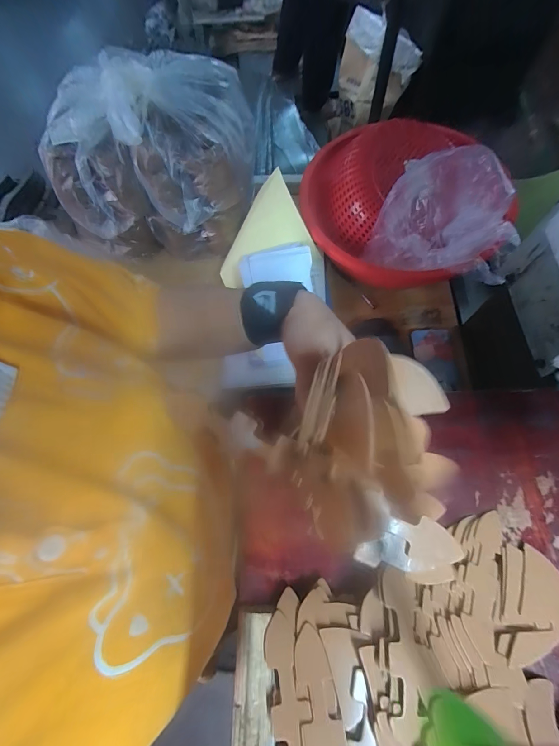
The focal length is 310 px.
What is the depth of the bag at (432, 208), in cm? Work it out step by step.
Edge pixels: (368, 240), (519, 240)
Real size ≈ 25.2 cm
Size in the image = 519 - 368 = 151 px
Depth = focal length * real size / size in the image = 310 * 25.2 / 151 = 51.7 cm
